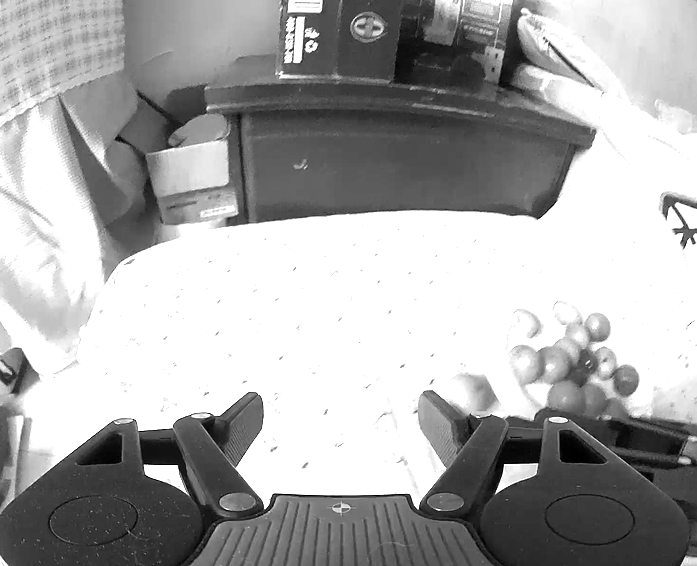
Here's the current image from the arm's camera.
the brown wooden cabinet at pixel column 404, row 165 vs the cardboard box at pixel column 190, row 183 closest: The brown wooden cabinet.
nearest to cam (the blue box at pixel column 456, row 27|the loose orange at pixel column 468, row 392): The loose orange.
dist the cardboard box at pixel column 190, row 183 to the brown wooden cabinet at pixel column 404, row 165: 12.2 inches.
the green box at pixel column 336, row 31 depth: 10.8 inches.
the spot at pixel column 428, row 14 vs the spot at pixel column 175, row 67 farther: The spot at pixel column 175, row 67.
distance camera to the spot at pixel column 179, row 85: 23.9 inches.
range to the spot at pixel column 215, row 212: 21.1 inches.
